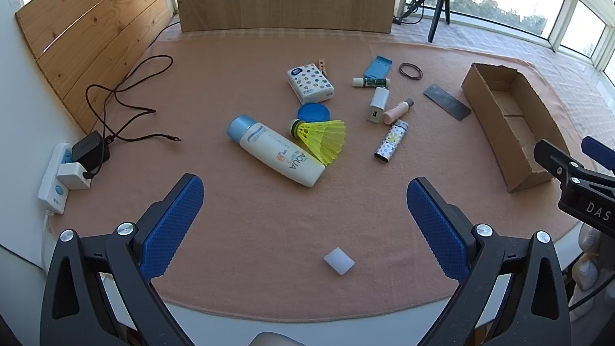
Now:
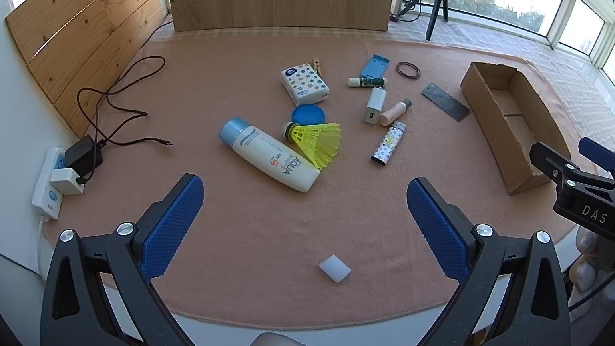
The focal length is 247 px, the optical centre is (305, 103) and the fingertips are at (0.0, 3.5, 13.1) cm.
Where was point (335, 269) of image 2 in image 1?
[340, 262]
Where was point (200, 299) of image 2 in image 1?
[206, 293]
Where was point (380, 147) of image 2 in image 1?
[383, 144]
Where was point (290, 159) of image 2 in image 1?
[296, 154]
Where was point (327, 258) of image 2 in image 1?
[332, 251]
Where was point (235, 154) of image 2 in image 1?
[242, 150]
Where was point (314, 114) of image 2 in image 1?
[320, 112]
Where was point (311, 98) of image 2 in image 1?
[317, 97]
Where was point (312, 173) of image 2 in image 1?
[317, 168]
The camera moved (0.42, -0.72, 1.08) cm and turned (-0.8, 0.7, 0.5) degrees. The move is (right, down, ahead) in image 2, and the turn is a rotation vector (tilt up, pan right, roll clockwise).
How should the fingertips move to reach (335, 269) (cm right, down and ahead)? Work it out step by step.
Same point in image 1: (340, 262)
Lens distortion: too large to triangulate
Depth ≈ 22.3 cm
Right of the camera ≈ 3.3 cm
Down from the camera ≈ 18.0 cm
Offset = (right, down, depth) - fingertips = (3.3, 18.0, 22.3) - (0.0, 3.5, 13.1) = (3.3, 14.5, 9.2) cm
If I closed now, would that point be between the fingertips? no
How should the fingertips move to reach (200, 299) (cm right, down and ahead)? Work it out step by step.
Same point in image 1: (206, 293)
Lens distortion: too large to triangulate
Depth ≈ 19.2 cm
Right of the camera ≈ -11.8 cm
Down from the camera ≈ 21.9 cm
Offset = (right, down, depth) - fingertips = (-11.8, 21.9, 19.2) - (0.0, 3.5, 13.1) = (-11.8, 18.4, 6.1) cm
If I closed now, would that point be between the fingertips? no
